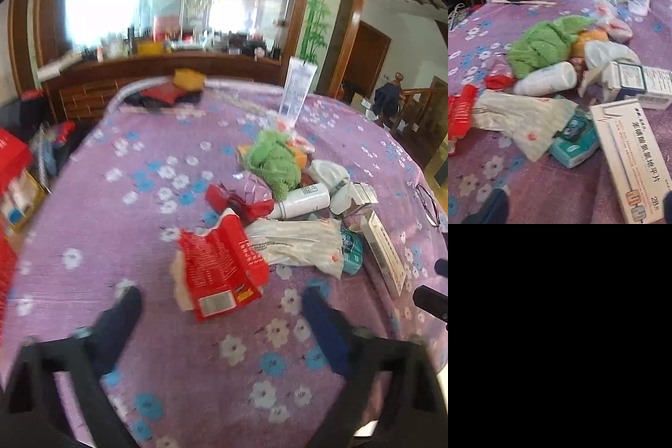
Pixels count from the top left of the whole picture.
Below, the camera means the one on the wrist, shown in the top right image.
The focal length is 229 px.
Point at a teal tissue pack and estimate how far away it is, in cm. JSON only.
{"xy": [577, 139], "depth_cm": 21.9}
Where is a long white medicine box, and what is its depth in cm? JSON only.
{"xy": [631, 159], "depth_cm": 19.1}
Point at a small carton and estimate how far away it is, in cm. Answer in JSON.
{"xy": [646, 85], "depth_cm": 22.8}
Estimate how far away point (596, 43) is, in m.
0.26
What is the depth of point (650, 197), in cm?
18.2
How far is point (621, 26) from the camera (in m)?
0.33
